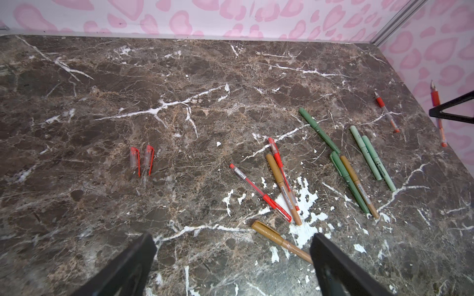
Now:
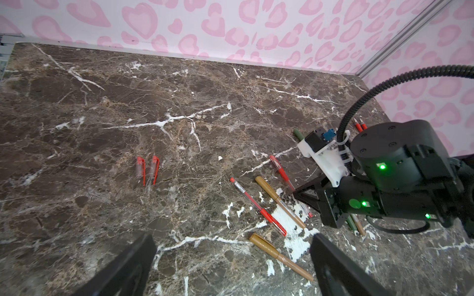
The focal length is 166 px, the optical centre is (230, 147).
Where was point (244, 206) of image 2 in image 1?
[245, 193]
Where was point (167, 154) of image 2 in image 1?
[162, 143]
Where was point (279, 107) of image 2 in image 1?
[282, 85]
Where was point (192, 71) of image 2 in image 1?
[186, 52]
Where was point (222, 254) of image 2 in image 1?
[223, 242]
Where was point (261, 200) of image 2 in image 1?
[264, 185]
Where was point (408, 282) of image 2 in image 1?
[426, 264]
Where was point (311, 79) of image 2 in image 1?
[318, 51]
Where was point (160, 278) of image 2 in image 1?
[159, 268]
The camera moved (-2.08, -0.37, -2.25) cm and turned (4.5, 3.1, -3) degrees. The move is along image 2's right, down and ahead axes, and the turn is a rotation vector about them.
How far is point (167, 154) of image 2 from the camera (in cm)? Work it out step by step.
Same point in image 1: (162, 143)
Lens distortion: small
Corrected for the turn = (162, 143) rotated by (-4.5, -3.1, 3) degrees = (151, 152)
Parallax in x = 151 - 167 = -16 px
Pixels from centre = 151 - 230 = -79 px
Depth = (focal length * move right - pixels from centre * move ahead) / parallax = (166 * (-2.08) - (-79) * (-2.25)) / (-16) = (-345.28 - 177.75) / (-16) = -523.03 / (-16) = 32.7 cm
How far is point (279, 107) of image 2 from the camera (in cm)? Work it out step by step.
Same point in image 1: (282, 85)
Lens distortion: small
Corrected for the turn = (282, 85) rotated by (-4.5, -3.1, 3) degrees = (274, 103)
Parallax in x = 274 - 279 = -5 px, too small to triangulate
Depth by eye ≈ 49.1 cm
